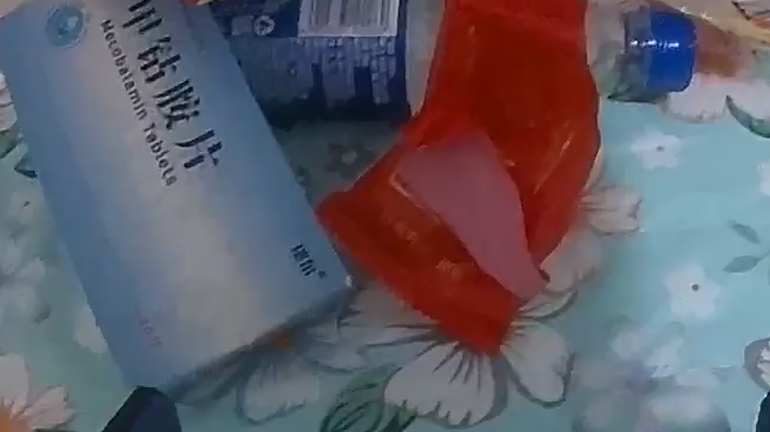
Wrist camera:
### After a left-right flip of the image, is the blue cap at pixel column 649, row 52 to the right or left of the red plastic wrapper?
Left.

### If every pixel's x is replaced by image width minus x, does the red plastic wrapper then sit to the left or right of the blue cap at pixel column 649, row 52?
Right.

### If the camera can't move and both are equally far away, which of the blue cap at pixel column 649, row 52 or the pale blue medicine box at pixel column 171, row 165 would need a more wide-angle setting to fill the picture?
The pale blue medicine box.

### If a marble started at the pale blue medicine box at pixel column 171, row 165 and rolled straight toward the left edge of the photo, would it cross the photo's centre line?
No.

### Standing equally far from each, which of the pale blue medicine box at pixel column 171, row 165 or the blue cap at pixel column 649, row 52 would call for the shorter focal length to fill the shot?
The pale blue medicine box.

